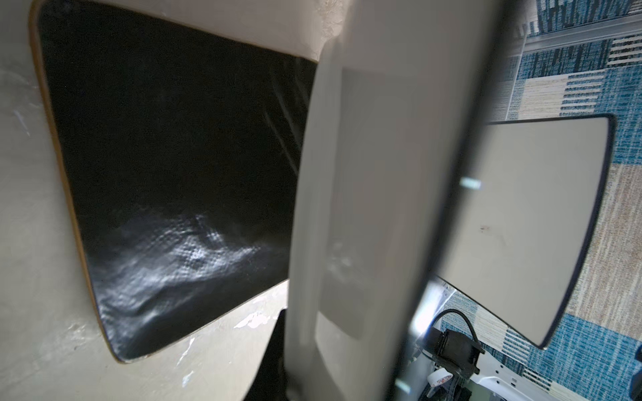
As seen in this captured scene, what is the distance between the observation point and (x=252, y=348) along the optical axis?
9.80 inches

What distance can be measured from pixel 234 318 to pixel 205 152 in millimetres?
159

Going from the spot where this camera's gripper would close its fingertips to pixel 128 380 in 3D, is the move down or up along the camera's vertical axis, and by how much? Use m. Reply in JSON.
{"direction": "down", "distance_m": 0.081}

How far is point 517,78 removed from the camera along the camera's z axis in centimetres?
68.3

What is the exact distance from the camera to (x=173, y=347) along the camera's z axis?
0.180 m

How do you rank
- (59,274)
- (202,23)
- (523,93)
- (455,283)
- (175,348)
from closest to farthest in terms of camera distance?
(59,274) < (202,23) < (175,348) < (455,283) < (523,93)

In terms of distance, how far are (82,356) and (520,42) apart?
41.58 inches

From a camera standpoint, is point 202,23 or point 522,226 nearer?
point 202,23

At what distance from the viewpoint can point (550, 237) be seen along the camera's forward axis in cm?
23.3

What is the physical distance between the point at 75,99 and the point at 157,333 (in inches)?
5.88

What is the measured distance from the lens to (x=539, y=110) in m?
0.655

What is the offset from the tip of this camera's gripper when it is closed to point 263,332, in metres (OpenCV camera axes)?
(-0.050, 0.097, 0.162)

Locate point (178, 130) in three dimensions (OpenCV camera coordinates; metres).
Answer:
(-0.085, -0.039, 0.147)

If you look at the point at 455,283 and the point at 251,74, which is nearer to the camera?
the point at 251,74

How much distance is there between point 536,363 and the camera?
0.707m

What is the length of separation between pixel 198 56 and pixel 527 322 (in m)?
0.386

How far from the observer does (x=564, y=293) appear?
21.7 cm

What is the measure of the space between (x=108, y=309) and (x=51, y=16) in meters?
0.150

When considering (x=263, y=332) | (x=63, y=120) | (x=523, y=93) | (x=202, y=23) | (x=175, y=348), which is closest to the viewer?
(x=63, y=120)

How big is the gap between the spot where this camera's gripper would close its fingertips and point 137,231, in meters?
0.122

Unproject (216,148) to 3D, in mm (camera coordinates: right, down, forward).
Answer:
(-68, -32, 167)

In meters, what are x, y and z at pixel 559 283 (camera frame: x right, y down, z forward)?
(0.249, 0.083, 0.222)

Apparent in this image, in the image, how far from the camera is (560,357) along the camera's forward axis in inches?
26.24

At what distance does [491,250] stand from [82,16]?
0.417 meters

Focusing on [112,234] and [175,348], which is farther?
[175,348]

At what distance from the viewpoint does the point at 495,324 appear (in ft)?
2.537

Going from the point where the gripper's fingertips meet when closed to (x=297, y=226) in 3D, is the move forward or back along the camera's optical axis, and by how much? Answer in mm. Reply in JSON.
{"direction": "back", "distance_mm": 28}
